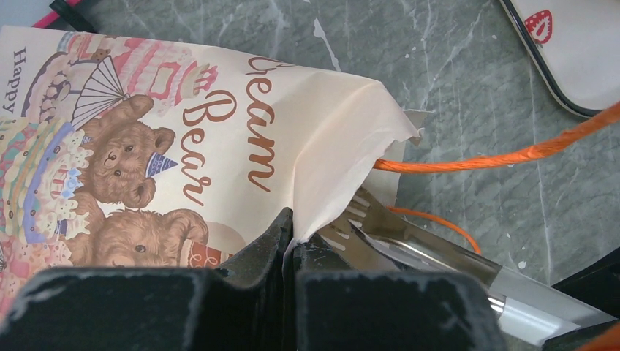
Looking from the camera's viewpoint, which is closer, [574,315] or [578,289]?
[574,315]

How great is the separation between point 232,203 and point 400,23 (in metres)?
0.262

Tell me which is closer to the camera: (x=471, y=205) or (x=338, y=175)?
(x=338, y=175)

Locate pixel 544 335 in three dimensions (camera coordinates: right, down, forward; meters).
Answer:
(0.121, 0.081, 0.161)

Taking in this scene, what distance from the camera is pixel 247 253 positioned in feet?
0.301

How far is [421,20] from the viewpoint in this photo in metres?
0.319

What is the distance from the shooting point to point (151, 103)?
196 mm

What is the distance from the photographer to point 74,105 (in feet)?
0.665

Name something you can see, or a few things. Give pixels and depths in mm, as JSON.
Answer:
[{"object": "paper bag", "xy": [315, 131], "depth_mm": 168}]

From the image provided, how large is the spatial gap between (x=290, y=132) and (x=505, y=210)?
238mm

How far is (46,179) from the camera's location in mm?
190

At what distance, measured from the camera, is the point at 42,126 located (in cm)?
20.1

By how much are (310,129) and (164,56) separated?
0.115 meters

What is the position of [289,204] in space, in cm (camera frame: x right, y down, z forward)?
(-1.1, 1.4, 16.8)

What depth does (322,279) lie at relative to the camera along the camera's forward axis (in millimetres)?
34

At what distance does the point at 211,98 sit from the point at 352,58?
17.5cm

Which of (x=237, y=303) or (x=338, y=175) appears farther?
(x=338, y=175)

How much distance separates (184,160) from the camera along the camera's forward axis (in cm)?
17.9
